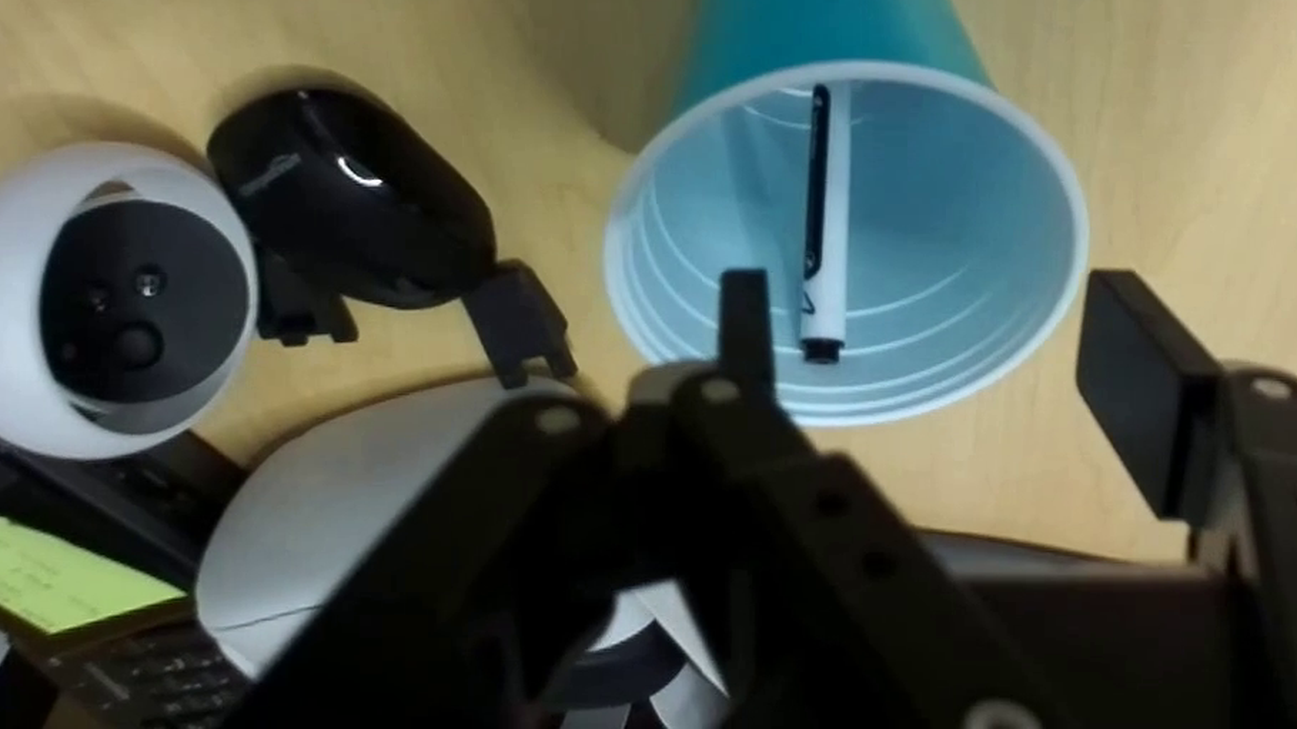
If the box drawn around the light-teal cup is expanded until it covers the black mouse too, which vertical edge of the box stays where it was, the left or right one?
Right
To slide the black mouse away from the light-teal cup, which way should I push it, right or left, from the camera's view?
Left
In image coordinates where y increases downward, which object has the bigger y value: the light-teal cup or the black mouse?
The black mouse
